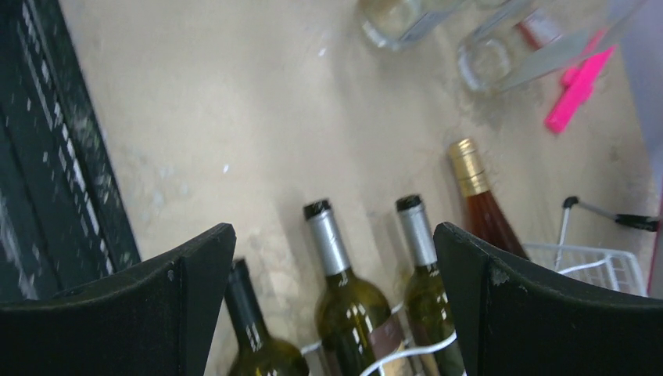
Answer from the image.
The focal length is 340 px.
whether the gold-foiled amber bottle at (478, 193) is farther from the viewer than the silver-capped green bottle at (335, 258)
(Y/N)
Y
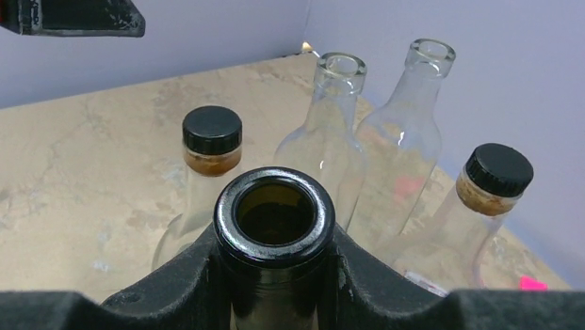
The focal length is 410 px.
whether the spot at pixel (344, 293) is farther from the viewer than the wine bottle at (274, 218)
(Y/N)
N
